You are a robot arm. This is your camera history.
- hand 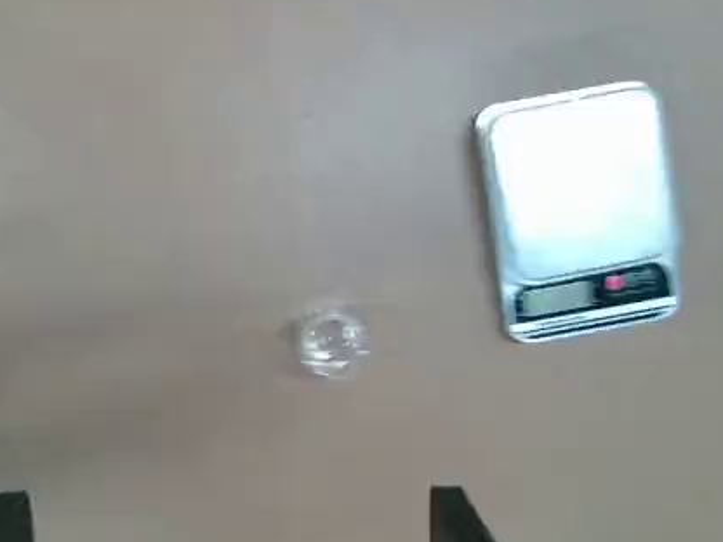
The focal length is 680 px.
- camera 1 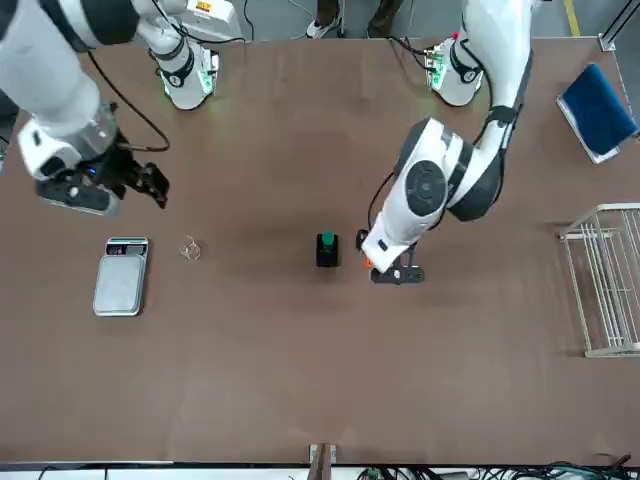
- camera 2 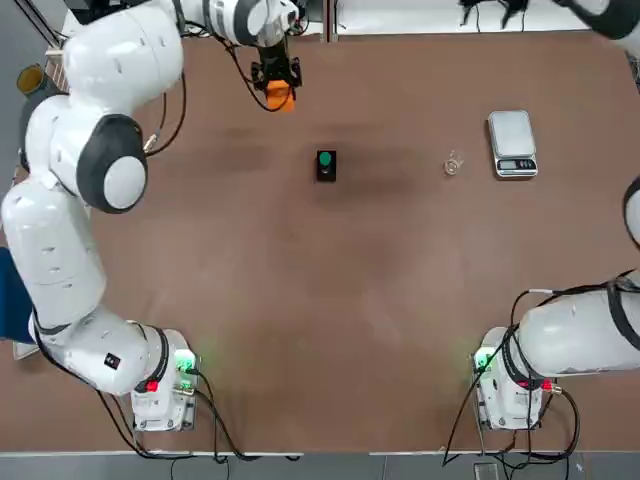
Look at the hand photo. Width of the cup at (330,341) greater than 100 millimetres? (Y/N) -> N
